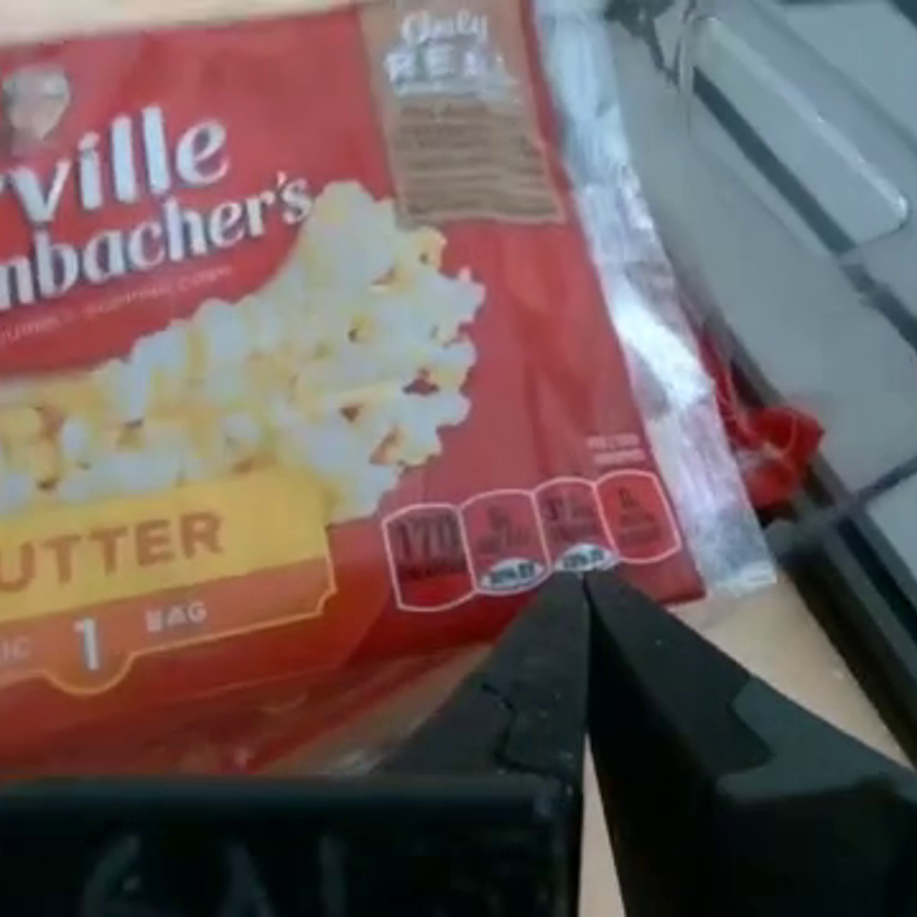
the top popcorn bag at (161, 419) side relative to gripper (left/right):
Left.
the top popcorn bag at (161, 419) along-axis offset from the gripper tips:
8 mm.
